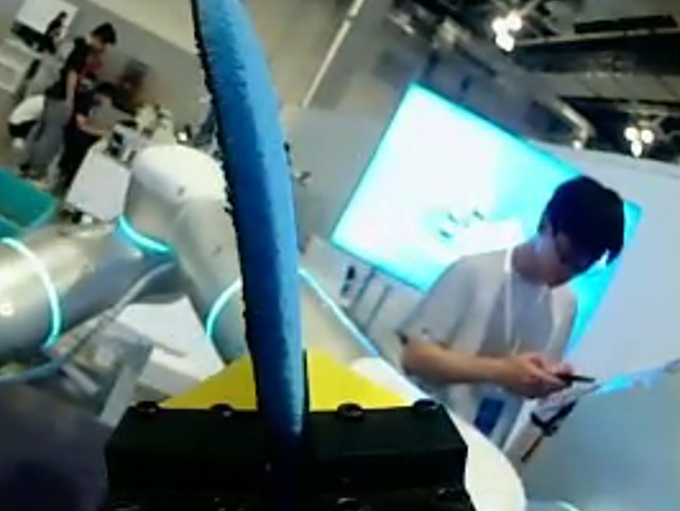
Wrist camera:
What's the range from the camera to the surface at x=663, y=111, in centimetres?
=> 645.6 cm
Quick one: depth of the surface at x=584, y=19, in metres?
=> 5.831 m
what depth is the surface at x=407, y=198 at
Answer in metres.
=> 1.907 m
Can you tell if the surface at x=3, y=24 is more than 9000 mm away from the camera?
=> No
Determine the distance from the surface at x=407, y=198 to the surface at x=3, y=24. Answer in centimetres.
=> 702.8 cm
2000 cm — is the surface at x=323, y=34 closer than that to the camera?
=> Yes
